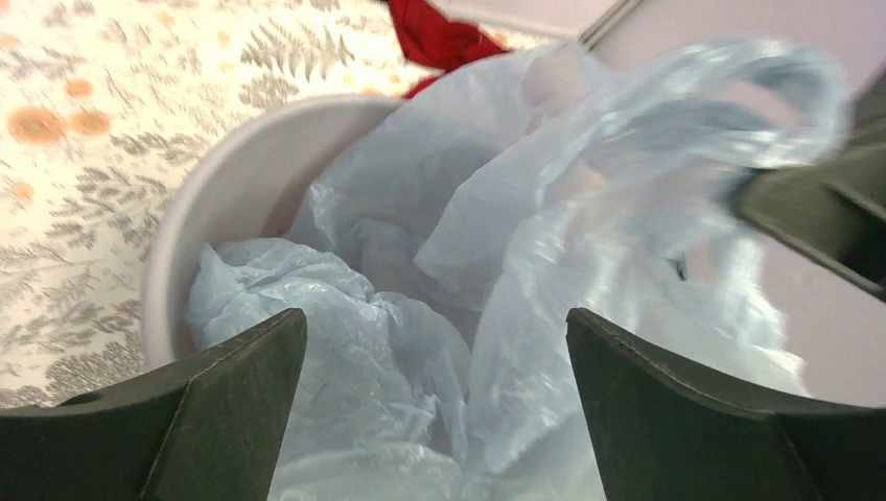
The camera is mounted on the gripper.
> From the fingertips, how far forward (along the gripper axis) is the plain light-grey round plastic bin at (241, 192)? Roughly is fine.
~97 millimetres
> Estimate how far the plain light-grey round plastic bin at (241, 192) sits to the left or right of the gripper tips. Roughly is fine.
left 106 millimetres
